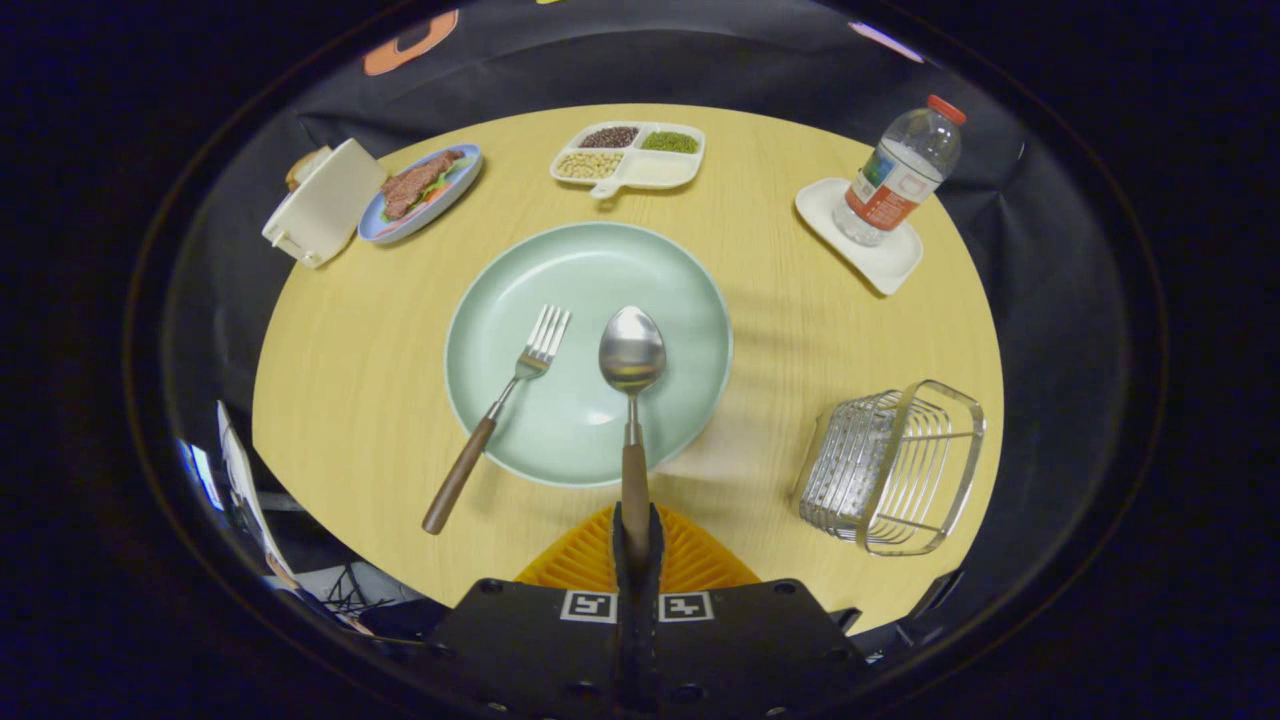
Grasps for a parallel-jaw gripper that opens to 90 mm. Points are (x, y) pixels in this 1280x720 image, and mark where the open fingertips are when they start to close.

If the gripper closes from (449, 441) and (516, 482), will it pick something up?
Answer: Yes

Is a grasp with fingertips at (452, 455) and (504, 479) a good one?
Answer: Yes

